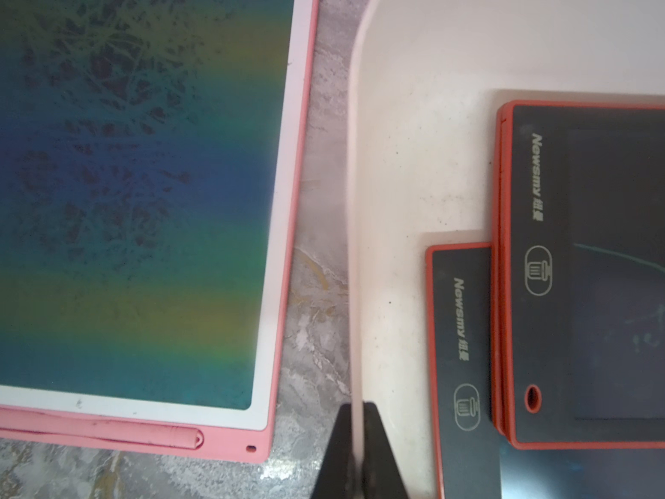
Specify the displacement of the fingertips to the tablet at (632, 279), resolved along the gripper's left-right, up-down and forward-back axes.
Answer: 5.0 inches to the right, 0.7 inches up, 2.0 inches forward
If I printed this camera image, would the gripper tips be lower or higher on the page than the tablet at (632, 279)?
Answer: lower
